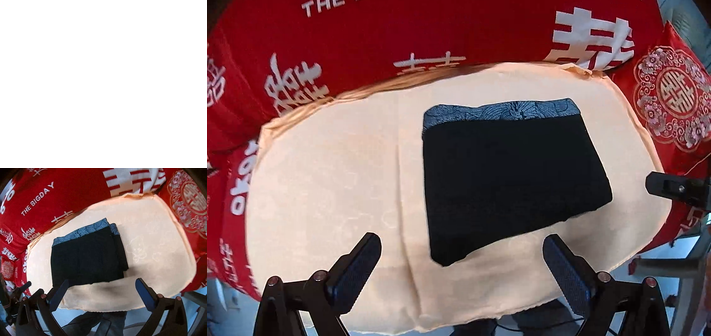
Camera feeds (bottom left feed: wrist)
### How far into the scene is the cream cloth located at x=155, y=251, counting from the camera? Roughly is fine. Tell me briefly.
Around 251 millimeters.

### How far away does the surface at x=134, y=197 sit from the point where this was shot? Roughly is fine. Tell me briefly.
Estimated at 315 millimeters.

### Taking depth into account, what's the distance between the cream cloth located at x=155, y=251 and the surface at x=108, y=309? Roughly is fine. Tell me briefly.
Straight line: 290 millimeters.

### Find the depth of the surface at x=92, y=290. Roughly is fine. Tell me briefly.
Its depth is about 303 millimeters.

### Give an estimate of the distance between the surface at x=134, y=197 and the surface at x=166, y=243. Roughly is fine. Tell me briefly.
It comes to 282 millimeters.

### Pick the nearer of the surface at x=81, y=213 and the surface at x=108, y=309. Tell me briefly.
the surface at x=108, y=309

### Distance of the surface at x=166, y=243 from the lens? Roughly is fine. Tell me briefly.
That's 239 millimeters.

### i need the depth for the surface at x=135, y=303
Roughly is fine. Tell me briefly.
244 millimeters from the camera.

